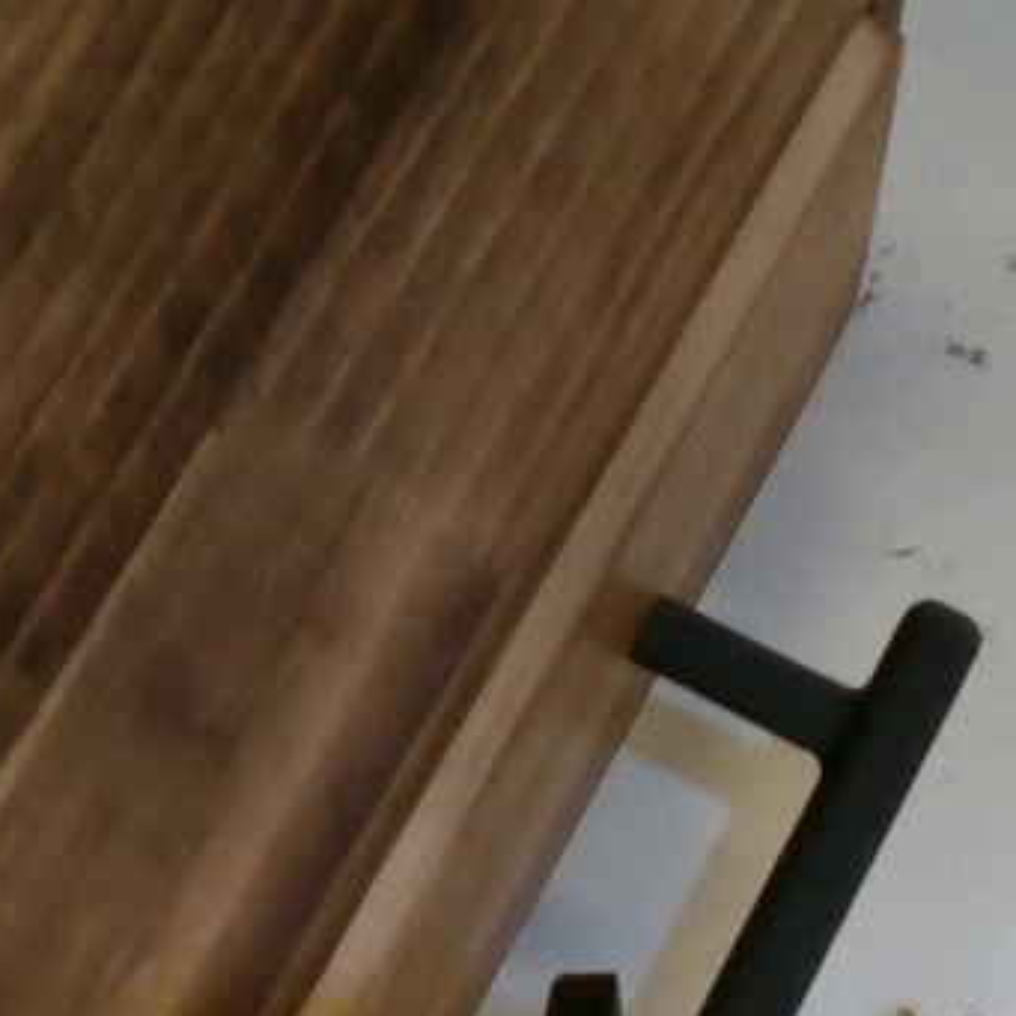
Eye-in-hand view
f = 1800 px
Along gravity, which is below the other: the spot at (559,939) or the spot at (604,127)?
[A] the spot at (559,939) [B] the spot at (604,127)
A
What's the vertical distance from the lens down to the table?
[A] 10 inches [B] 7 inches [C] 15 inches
C
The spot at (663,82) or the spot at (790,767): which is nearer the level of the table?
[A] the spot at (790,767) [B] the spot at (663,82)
A
